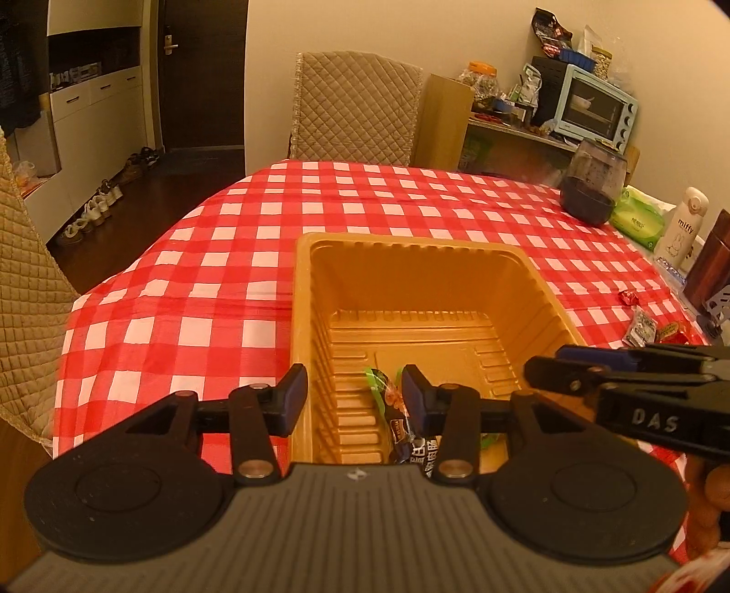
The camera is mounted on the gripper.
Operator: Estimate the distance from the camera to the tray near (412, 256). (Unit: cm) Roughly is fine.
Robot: 29
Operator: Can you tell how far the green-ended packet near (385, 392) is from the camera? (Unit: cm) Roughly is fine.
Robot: 23
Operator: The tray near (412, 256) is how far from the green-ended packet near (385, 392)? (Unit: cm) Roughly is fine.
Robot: 12
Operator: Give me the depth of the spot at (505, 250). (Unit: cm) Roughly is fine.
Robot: 30
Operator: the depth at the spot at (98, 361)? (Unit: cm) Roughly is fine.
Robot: 24
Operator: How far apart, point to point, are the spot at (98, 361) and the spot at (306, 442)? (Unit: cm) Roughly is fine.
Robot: 22
